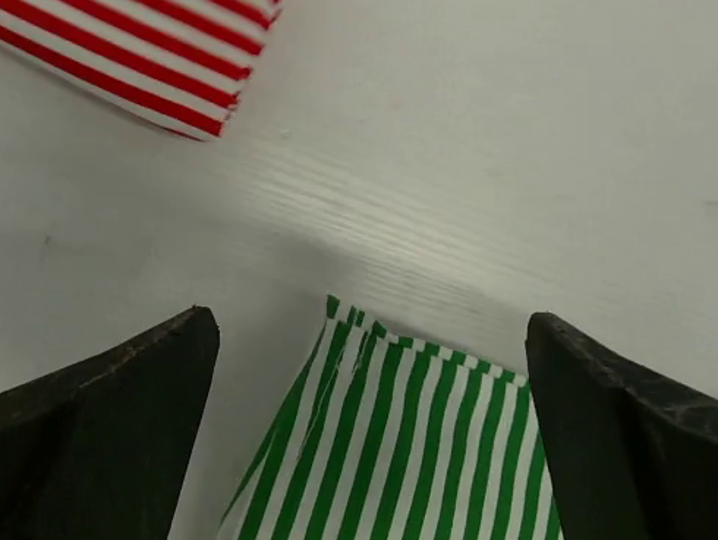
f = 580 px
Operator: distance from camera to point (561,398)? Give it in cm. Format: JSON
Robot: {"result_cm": 11.7}
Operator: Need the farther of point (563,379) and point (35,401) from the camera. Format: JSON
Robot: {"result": "point (563,379)"}
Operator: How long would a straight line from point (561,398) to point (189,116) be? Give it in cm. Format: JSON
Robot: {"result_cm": 15.8}
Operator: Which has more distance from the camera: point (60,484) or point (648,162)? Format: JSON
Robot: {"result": "point (648,162)"}
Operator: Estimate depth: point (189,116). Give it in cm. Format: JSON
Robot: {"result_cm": 20.7}
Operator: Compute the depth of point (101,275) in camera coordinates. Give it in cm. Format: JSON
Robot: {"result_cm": 22.8}
